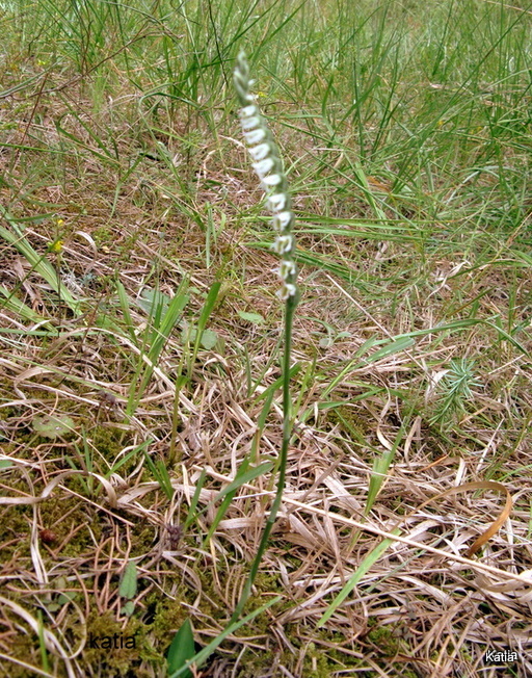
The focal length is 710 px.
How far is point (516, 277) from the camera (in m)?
0.479
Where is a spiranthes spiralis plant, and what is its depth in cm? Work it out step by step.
Location: (285, 268)
Endpoints: (239, 614), (243, 56)
Apparent size = √((243 - 239)² + (614 - 56)²) = 558 px
Real size ≈ 16.6 cm
Distance from the camera = focal length × real size / apparent size = 710 × 16.6 / 558 = 21.1 cm
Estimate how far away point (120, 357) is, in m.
0.372
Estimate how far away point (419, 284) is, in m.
0.465
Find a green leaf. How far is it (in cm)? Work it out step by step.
Location: (53, 426)
Endpoints: (32, 425), (74, 426)
Apparent size = √((74 - 32)² + (426 - 425)²) = 42 px
Real size ≈ 1.9 cm
Distance from the camera = focal length × real size / apparent size = 710 × 1.9 / 42 = 32.1 cm
